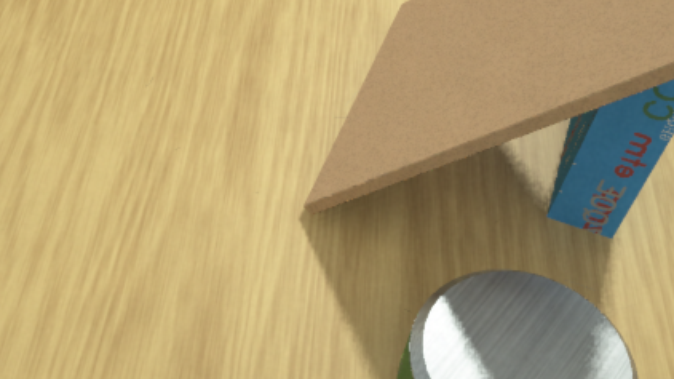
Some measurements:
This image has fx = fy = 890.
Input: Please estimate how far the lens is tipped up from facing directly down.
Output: ~43°
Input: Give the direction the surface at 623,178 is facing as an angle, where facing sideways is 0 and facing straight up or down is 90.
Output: ~0°
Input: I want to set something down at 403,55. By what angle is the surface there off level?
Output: ~48°
